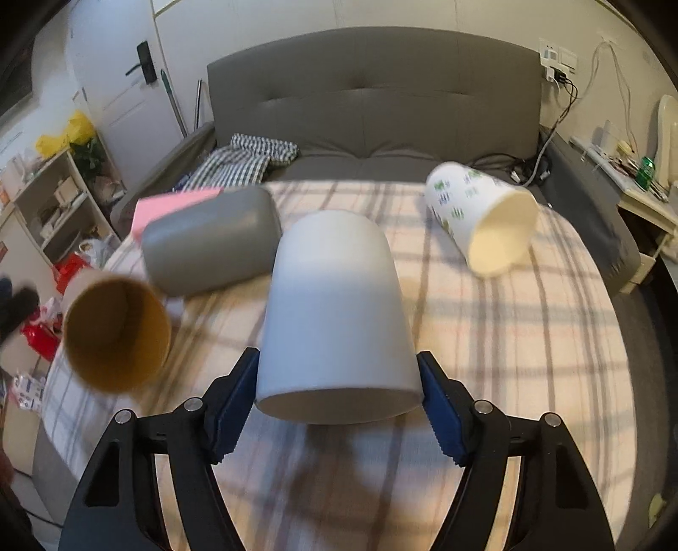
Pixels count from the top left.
Is the point at (415, 342) or is the sofa located at (382, 106) the farther one from the camera? sofa located at (382, 106)
Say the depth of the point at (254, 200). Use centimeters. Number only. 16.2
How far does the point at (164, 473) sit from the sofa located at (382, 106) in centimeters? Number only. 87.9
